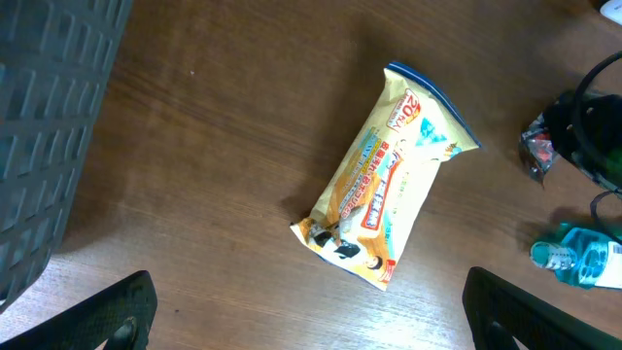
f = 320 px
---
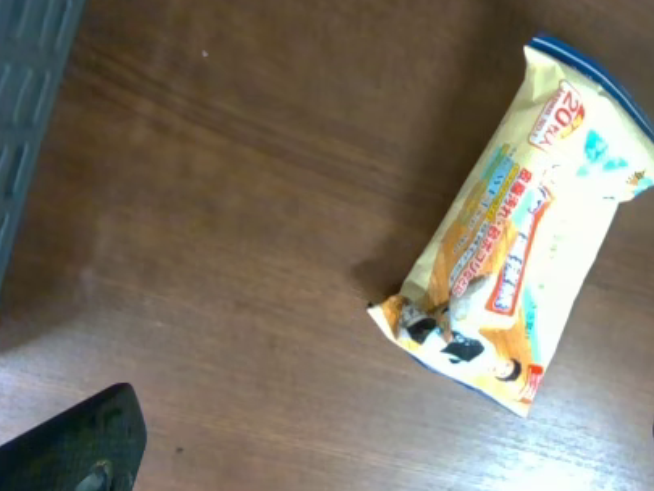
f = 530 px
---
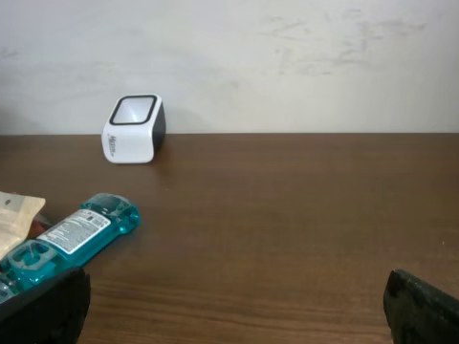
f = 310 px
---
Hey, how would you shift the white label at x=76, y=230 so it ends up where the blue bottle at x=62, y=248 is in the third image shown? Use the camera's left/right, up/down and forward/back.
0.3 cm to the left, 1.4 cm down and 2.1 cm back
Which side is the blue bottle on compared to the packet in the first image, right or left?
right
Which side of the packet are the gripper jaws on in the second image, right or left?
left
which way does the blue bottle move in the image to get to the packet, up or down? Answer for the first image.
up
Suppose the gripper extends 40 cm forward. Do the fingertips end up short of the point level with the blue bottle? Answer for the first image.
no
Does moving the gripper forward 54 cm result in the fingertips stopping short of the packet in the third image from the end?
no
